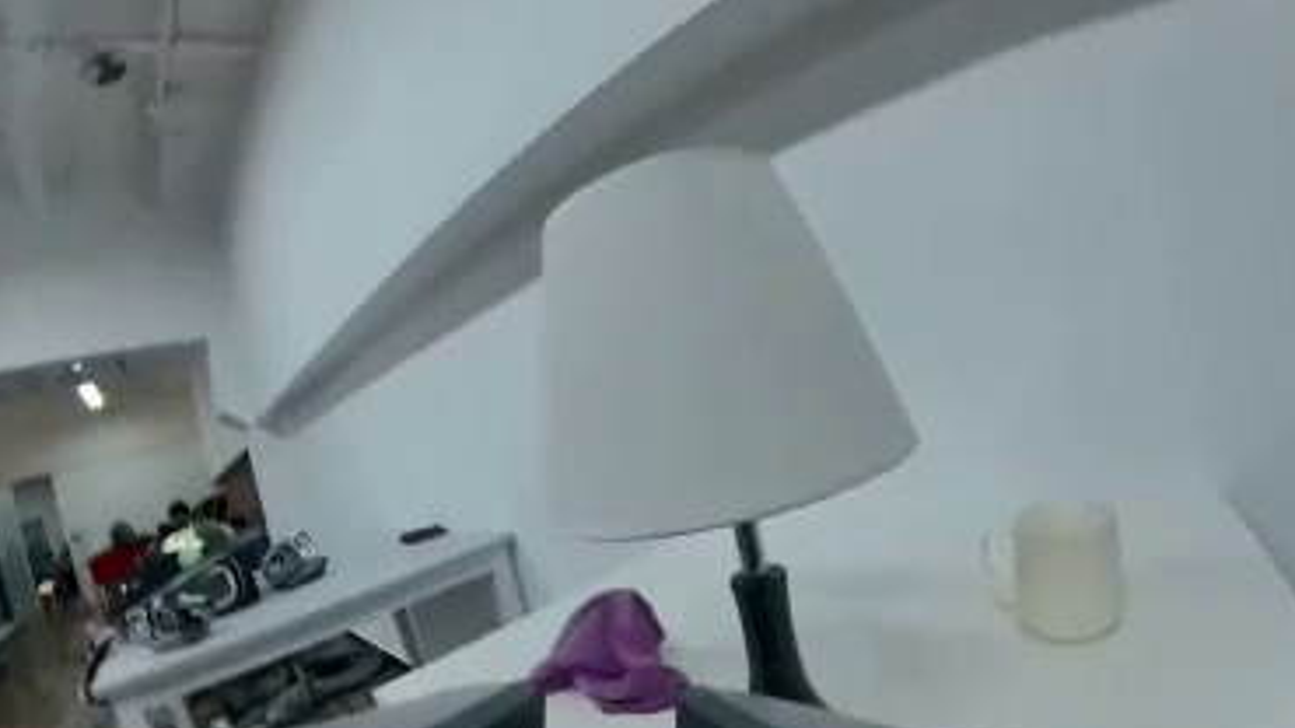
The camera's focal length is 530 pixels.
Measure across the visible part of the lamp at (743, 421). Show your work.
Real span ≈ 17.9 cm
Edge pixels: (562, 519), (876, 350)
Span in the image = sqrt((876 - 562)^2 + (519 - 350)^2) = 357 px
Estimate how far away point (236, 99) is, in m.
2.108
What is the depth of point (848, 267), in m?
0.651
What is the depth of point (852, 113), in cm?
59.4
